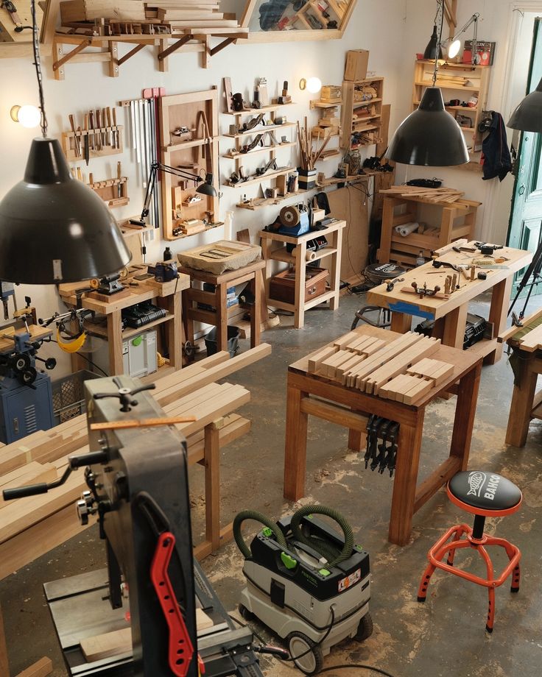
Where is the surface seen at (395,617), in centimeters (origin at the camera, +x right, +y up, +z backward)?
(66, -148, -409)

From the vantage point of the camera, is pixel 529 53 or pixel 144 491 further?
pixel 529 53

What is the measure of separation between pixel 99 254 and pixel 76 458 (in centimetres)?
60

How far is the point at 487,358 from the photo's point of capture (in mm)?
7152

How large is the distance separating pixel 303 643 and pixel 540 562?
5.43 feet

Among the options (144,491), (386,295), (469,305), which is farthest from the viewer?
(469,305)

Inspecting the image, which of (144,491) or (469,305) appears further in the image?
(469,305)

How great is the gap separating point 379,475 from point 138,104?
3399 millimetres

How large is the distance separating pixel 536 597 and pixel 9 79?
15.1 ft

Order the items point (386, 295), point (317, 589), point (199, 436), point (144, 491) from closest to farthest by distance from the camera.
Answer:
point (144, 491) → point (317, 589) → point (199, 436) → point (386, 295)

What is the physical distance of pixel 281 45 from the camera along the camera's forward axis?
7.39 meters

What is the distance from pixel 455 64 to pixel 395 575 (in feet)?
20.2

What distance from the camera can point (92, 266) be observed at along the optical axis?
2.21 meters

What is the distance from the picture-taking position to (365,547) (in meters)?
4.62

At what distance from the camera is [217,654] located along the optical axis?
2.34 m

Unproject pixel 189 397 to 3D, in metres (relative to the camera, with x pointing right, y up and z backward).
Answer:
(-0.46, -0.33, -4.36)

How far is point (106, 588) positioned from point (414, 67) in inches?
312

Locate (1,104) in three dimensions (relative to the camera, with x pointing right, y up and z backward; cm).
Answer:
(-181, 157, -519)

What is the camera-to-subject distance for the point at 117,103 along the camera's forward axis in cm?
594

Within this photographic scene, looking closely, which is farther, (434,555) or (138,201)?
(138,201)

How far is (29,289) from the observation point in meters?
5.71

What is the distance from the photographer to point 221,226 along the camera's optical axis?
23.8ft

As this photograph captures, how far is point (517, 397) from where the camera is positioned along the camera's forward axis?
569 cm
